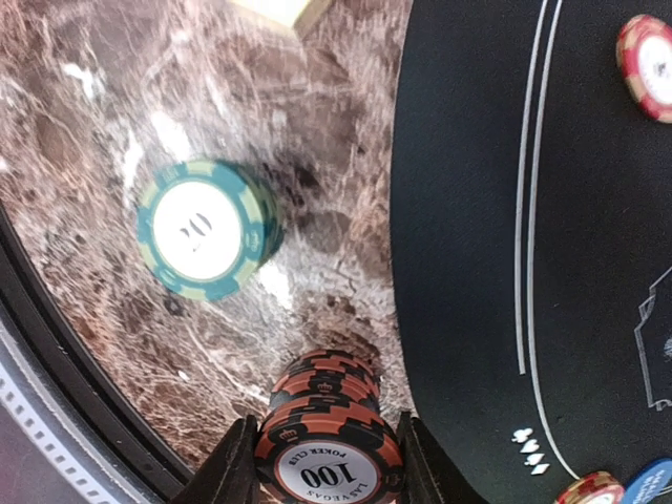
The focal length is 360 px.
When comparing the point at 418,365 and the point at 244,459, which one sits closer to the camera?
the point at 244,459

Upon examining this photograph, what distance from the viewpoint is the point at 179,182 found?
0.090 metres

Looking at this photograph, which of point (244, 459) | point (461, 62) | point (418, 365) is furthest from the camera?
point (418, 365)

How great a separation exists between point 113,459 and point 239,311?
139 mm

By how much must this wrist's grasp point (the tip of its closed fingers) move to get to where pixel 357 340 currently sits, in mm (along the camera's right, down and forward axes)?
(11, -20, 35)

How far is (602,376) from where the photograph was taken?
0.121m

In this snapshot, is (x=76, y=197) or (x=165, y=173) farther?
(x=76, y=197)

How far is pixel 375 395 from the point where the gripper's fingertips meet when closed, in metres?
0.032

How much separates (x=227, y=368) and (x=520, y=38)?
6.54 inches

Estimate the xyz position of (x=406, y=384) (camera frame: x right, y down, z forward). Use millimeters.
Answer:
(31, 51, 131)

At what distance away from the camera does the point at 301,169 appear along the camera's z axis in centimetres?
11.7

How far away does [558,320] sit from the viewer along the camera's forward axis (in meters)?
0.118

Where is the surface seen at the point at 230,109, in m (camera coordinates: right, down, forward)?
(-0.033, -0.049, 0.114)

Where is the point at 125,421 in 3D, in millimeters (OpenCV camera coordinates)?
(-105, 89, 154)

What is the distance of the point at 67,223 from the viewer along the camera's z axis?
0.130m

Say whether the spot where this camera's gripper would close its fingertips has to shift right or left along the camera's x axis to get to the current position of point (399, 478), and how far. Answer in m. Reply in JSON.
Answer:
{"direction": "right", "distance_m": 0.018}

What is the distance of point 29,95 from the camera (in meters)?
0.118

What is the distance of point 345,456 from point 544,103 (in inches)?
4.90

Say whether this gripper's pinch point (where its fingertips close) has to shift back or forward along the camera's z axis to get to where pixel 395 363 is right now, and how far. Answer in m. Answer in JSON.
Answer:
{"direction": "forward", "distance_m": 0.036}

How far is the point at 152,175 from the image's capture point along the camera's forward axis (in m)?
0.122

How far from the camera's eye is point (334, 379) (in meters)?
0.111

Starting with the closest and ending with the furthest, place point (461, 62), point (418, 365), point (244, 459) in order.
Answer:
1. point (244, 459)
2. point (461, 62)
3. point (418, 365)

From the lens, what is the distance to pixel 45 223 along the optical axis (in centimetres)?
13.2

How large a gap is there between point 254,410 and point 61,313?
106 millimetres

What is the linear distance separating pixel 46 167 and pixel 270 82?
0.110m

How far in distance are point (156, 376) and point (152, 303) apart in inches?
1.42

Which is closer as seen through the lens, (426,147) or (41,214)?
(426,147)
